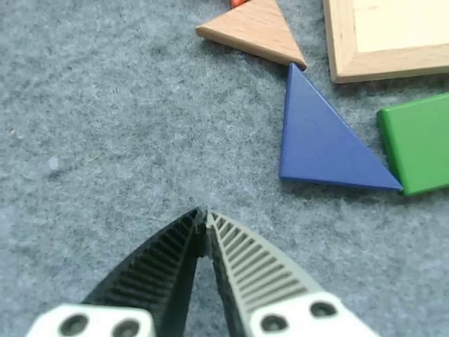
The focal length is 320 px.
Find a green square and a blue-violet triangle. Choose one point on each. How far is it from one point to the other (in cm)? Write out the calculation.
Green square: pixel (420, 142), depth ~ 12.0 cm
Blue-violet triangle: pixel (319, 144), depth ~ 12.2 cm
Gap across the image ~ 3.8 cm
Depth gap = 12.2 - 12.0 = 0.2 cm
Distance = sqrt(gap across the image**2 + depth gap**2) = sqrt(3.8**2 + 0.2**2) = 3.8 cm
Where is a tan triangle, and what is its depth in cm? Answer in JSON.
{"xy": [254, 31], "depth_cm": 12.7}
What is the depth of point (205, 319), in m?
0.130
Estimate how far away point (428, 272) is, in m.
0.126
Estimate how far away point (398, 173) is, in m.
0.122
